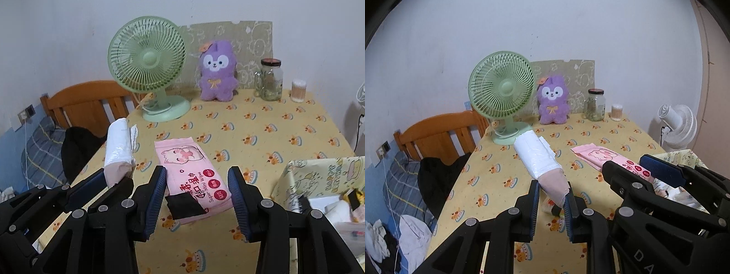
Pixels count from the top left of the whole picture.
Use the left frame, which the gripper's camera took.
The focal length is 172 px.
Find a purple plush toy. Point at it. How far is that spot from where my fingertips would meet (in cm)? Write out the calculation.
Where the fingertips would meet: pixel (198, 174), depth ≈ 12.9 cm
Purple plush toy: pixel (218, 72), depth ≈ 55.8 cm
Forward = object depth - fingertip depth = 55.8 - 12.9 = 42.9 cm
Right of the fingertips ≈ 7.1 cm
Down from the fingertips ≈ -22.2 cm
Straight-line distance = sqrt(forward^2 + right^2 + down^2) = sqrt(42.9^2 + 7.1^2 + (-22.2)^2) = 48.8 cm
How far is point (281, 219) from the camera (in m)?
0.063
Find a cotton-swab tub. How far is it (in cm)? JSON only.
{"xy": [298, 90], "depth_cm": 51.0}
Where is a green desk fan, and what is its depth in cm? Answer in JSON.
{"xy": [148, 61], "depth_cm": 39.2}
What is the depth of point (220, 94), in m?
0.584
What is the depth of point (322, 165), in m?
0.185
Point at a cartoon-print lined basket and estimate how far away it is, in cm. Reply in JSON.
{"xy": [334, 170], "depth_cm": 18.4}
